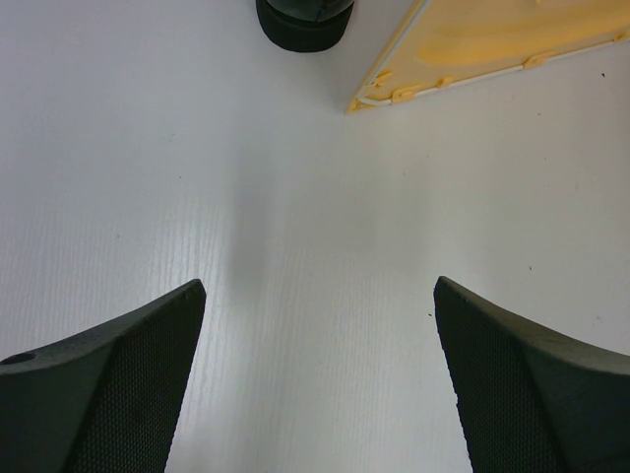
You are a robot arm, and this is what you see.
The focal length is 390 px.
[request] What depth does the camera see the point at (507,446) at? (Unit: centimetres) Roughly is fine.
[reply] About 9 cm from the camera.
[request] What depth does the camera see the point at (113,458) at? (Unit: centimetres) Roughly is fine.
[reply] About 9 cm from the camera.
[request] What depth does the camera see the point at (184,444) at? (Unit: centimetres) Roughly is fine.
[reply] About 29 cm from the camera.
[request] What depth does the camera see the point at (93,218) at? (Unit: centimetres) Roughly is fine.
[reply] About 28 cm from the camera.
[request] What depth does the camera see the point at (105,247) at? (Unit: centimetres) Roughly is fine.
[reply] About 28 cm from the camera.
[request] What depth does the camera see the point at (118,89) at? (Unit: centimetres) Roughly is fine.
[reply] About 28 cm from the camera.
